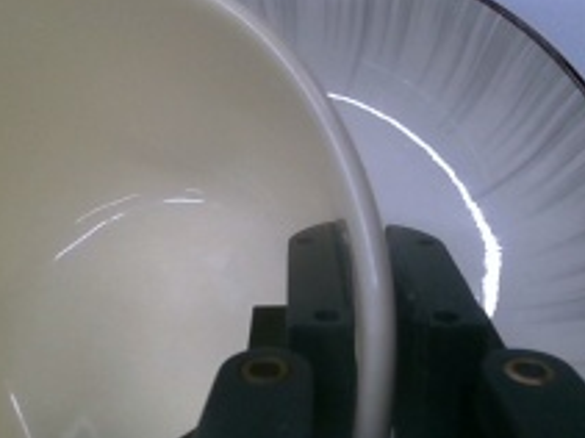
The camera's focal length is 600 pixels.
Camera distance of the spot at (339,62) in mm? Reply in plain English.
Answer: 162 mm or so.
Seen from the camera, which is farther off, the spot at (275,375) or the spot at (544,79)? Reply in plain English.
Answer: That would be the spot at (544,79).
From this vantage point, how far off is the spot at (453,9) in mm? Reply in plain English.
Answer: It's roughly 139 mm from the lens.
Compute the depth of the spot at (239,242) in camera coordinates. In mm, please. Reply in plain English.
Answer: It's roughly 131 mm from the lens.
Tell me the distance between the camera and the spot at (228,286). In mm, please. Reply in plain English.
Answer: 130 mm or so.
